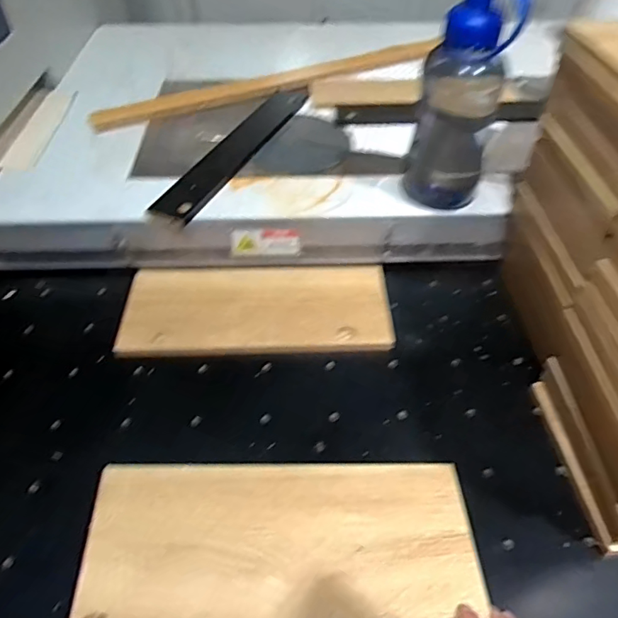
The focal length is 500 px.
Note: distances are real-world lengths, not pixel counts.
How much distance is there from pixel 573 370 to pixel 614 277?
0.13 meters

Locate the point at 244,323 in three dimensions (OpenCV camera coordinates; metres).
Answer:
(-0.090, 0.021, 0.699)

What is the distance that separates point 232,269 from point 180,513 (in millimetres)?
376

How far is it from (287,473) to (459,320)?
13.22 inches

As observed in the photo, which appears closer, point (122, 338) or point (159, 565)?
point (159, 565)

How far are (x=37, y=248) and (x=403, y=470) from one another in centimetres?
65.5

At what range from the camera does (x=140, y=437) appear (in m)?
0.60

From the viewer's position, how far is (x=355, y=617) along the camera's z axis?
0.45 metres

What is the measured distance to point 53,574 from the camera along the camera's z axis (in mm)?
494

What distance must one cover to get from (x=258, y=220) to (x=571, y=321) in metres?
0.40

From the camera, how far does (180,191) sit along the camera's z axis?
0.73m

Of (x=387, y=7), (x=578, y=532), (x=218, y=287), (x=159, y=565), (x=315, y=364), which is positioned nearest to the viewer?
(x=159, y=565)

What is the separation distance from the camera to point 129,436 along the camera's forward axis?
0.60m

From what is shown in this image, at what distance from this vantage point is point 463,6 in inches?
21.96

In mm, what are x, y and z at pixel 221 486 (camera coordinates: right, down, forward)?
(-90, 182, 516)

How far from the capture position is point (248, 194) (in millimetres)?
733

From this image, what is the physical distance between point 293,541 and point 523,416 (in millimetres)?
317

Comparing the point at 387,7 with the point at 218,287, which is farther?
the point at 387,7

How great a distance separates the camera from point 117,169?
33.46 inches

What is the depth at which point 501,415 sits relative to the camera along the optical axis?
612 mm

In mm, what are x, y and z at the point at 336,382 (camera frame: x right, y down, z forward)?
(35, 94, 649)

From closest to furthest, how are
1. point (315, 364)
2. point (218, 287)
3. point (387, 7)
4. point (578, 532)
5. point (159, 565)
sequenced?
point (159, 565)
point (578, 532)
point (315, 364)
point (218, 287)
point (387, 7)
